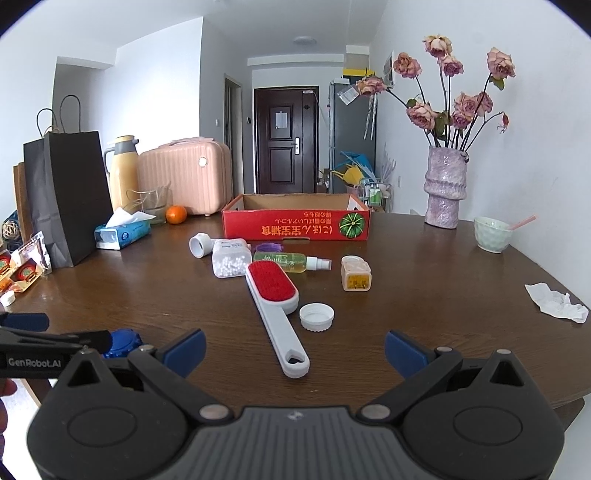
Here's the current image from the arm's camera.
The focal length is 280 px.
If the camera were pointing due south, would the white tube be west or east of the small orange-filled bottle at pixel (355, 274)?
East

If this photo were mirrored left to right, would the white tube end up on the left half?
No

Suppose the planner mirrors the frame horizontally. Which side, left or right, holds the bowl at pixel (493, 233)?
Left

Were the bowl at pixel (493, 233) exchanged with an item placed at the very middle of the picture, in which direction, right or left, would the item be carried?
Right

